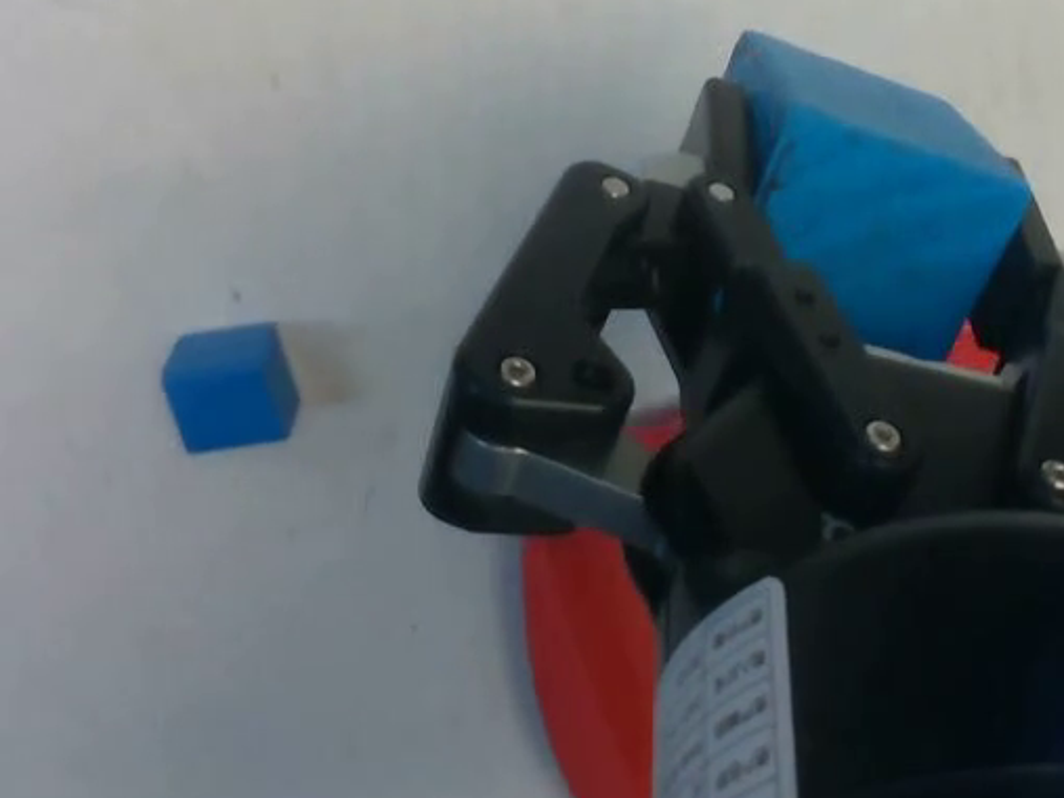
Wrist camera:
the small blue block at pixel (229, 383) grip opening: 4 cm
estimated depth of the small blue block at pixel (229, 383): 38 cm
